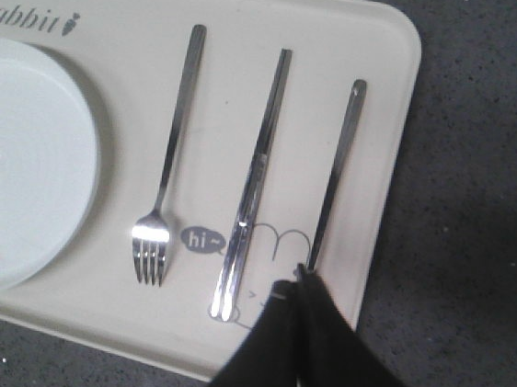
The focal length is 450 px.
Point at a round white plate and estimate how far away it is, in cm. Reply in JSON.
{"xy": [48, 131], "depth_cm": 32.9}
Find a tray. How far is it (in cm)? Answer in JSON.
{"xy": [117, 34], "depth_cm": 33.3}
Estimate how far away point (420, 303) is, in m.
0.288
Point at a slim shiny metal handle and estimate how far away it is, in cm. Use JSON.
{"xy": [230, 278], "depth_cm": 30.4}
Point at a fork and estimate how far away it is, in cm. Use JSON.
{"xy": [150, 233], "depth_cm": 30.0}
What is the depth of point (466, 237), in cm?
28.8
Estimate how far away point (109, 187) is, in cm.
32.2
